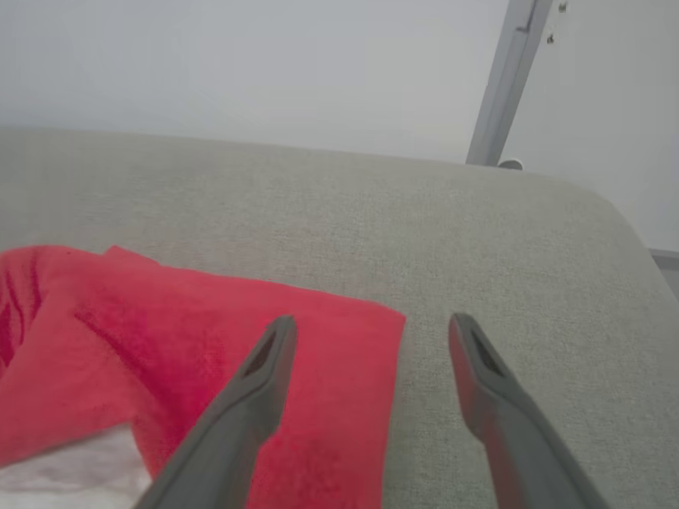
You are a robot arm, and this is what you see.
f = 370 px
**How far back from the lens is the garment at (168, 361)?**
18.2 centimeters

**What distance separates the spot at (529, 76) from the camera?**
57.4 centimeters

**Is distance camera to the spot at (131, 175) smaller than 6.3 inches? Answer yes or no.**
No

